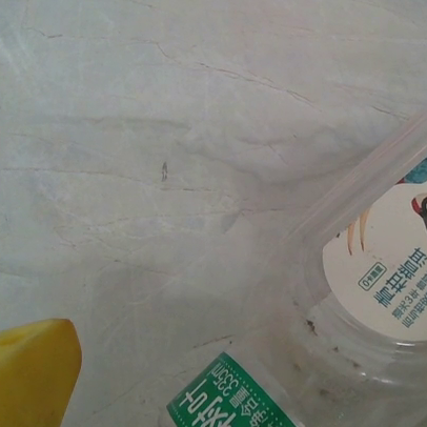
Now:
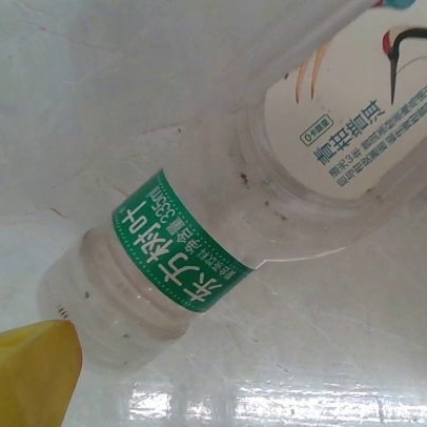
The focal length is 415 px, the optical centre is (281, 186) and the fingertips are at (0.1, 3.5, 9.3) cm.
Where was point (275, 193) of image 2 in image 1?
[343, 338]
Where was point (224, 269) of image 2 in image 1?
out of view
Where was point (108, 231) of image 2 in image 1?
[161, 425]
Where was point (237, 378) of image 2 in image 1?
out of view
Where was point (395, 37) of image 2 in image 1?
[421, 201]
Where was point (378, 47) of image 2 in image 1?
[409, 209]
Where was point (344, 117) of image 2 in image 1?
[395, 263]
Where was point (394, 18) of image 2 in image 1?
[417, 189]
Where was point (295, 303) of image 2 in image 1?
out of view
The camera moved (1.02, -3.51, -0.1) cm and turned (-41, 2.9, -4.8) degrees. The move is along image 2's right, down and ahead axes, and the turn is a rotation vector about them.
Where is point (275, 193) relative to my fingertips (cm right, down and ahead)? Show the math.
In image 1: (343, 338)
Lens distortion: small
With the camera's turn undone = (343, 338) rotated by (41, -2.9, 4.8) degrees = (321, 32)
Disparity in y = 32 - 193 = -161 px
Pixels from centre = 32 - 186 = -154 px
Depth = (focal length · move down - pixels from centre · move ahead) / disparity = (415 · (-3.51) - (-154) · (-0.1)) / (-161) = (-1456.65 - 15.4) / (-161) = -1472.05 / (-161) = 9.1 cm
Right of the camera = (x - centre x) · depth / focal length = (275 - 281) · 9.1 / 415 = -0.1 cm
Down from the camera = (y - centre y) · depth / focal length = (193 - 186) · 9.1 / 415 = 0.2 cm
Offset = (right, down, depth) - fingertips = (-0.1, 0.2, 9.1) - (0.1, 3.5, 9.3) = (-0.2, -3.3, -0.2) cm
Between the fingers? no
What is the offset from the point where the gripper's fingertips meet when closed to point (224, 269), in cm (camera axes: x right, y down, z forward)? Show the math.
In image 1: out of view, so can't triangulate
Depth by eye ≈ 10.8 cm
Right of the camera = (x - centre x) · depth / focal length = (224 - 281) · 10.8 / 415 = -1.5 cm
Down from the camera = (y - centre y) · depth / focal length = (269 - 186) · 10.8 / 415 = 2.2 cm
Offset = (right, down, depth) - fingertips = (-1.5, 2.2, 10.8) - (0.1, 3.5, 9.3) = (-1.6, -1.3, 1.5) cm
Between the fingers? no
